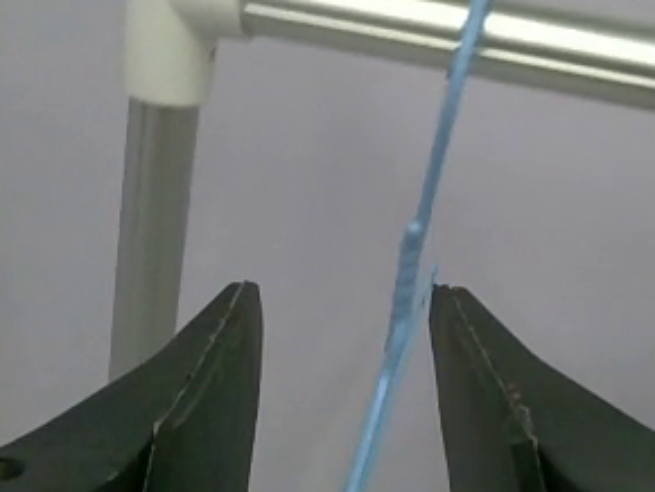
Query: Are the camera and the spot at pixel column 629, row 123 less than 110 cm apart? Return a boolean.
Result: True
Query: If I'm looking through this camera, how far away is the shiny metal rail at column 653, row 68? Round it. Tell me briefly.
Result: Looks like 20 cm.
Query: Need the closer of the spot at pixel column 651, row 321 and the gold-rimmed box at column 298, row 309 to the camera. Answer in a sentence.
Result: This image doesn't seem to have a gold-rimmed box in it.
Query: Depth to the spot at pixel column 346, row 353, please. Round it. Tell me briefly.
Result: Around 58 cm.
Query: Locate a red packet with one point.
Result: I don't see a red packet.
